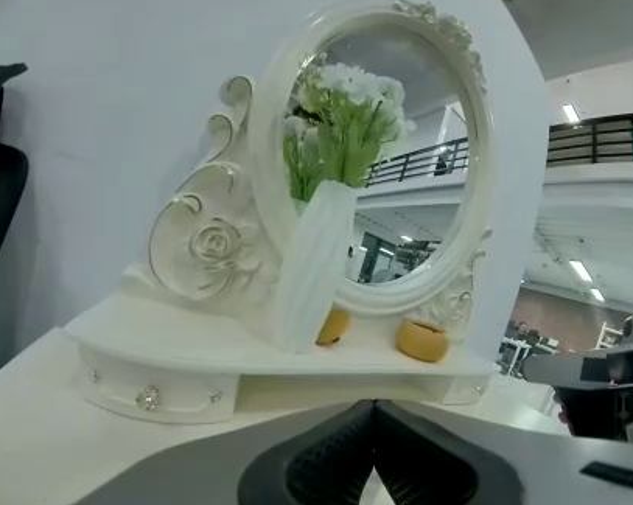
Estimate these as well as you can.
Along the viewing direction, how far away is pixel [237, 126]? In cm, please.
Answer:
31 cm
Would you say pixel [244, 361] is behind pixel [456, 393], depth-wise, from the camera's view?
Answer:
no
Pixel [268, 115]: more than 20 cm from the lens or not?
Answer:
yes
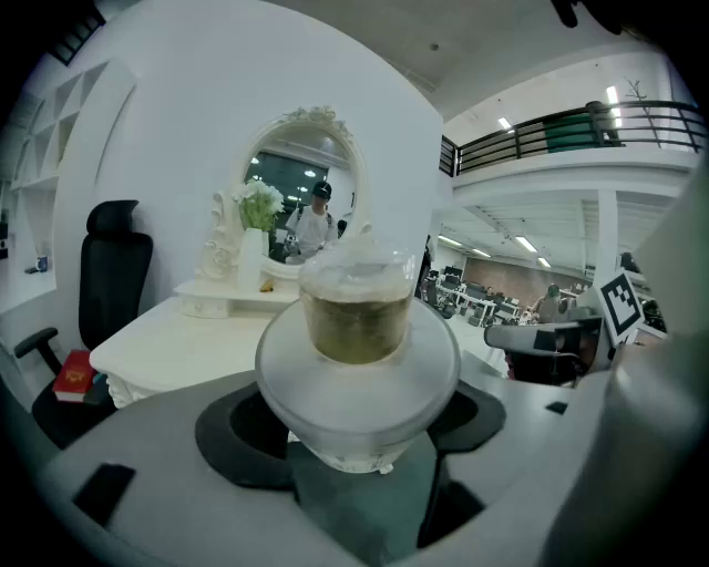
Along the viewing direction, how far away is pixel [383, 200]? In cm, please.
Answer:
70 cm
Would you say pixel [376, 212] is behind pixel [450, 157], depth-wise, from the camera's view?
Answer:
no
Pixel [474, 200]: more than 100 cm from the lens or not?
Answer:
yes
